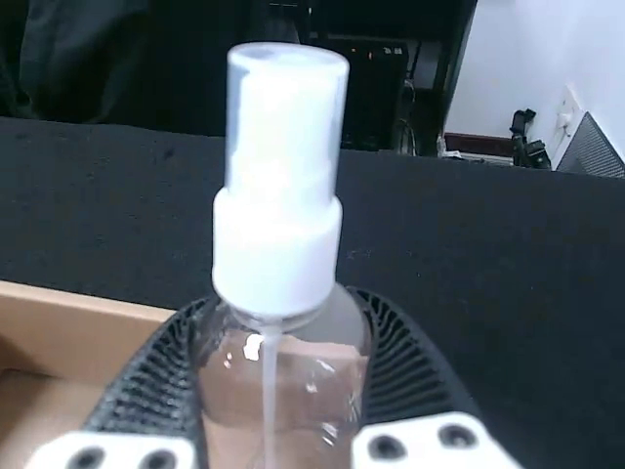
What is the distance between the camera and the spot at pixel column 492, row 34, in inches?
45.7 inches
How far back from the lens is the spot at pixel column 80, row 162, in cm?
28.4 centimeters
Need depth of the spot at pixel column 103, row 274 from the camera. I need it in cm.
22.2 centimeters
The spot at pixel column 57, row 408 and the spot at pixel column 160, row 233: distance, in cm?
9.9 centimeters
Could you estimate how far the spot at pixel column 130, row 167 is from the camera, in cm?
28.1 centimeters
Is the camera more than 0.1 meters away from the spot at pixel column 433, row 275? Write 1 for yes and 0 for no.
1
